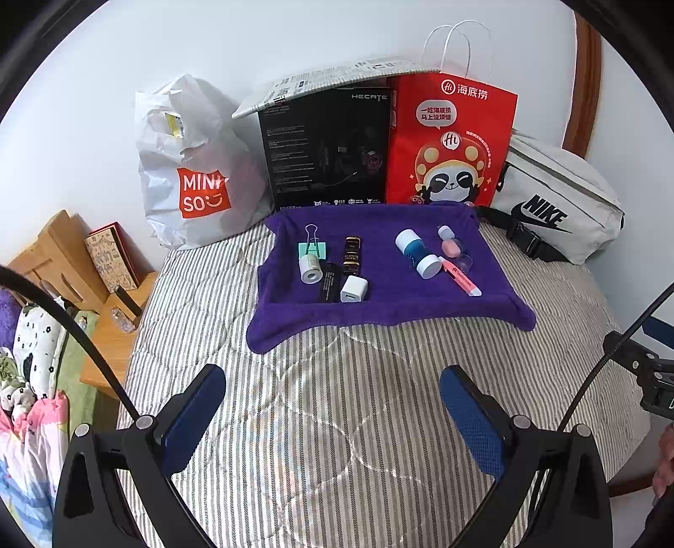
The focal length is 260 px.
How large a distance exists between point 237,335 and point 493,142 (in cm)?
53.2

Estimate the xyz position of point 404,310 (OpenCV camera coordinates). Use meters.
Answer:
(0.086, 0.021, 0.302)

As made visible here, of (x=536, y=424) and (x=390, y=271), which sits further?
(x=390, y=271)

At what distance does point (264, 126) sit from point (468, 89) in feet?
1.106

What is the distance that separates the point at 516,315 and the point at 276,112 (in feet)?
1.517

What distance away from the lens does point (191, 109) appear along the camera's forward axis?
24.0 centimetres

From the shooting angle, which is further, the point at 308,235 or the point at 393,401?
the point at 308,235

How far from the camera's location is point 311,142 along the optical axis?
1.206 ft

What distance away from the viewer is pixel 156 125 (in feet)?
0.728

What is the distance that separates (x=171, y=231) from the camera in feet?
1.291

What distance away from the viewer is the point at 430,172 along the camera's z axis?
0.397 meters

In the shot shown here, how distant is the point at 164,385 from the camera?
10.88 inches

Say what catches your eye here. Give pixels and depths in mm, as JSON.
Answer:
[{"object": "dark tube", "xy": [350, 255], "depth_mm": 381}, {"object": "green binder clip", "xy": [312, 249], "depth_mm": 386}, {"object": "small pink-capped bottle", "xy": [450, 247], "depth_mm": 375}, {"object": "blue-and-white jar", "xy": [415, 253], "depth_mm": 354}, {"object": "pink highlighter", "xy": [460, 276], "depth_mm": 345}, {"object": "white Miniso bag", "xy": [189, 169], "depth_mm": 292}]

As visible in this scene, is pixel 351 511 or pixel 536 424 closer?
pixel 351 511

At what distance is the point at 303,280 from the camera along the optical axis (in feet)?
1.166

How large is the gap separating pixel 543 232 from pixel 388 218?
0.334 m

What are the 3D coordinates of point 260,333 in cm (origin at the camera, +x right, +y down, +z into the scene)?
(-8.6, 4.9, 30.0)

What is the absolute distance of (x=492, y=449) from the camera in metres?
0.059
